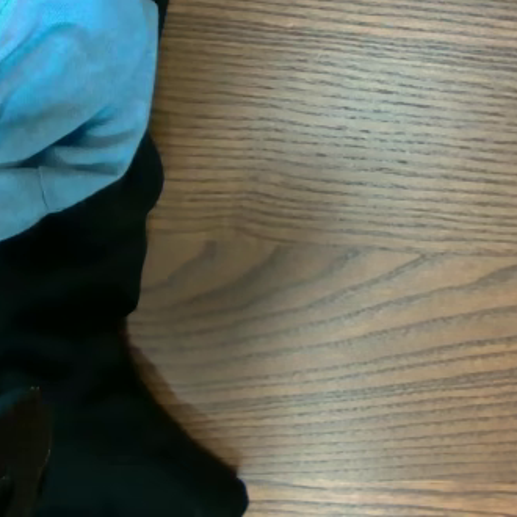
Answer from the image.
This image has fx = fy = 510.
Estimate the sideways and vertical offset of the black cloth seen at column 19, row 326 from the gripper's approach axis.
Left: 11 cm, down: 5 cm
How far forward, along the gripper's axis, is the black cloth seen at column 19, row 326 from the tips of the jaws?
9 cm
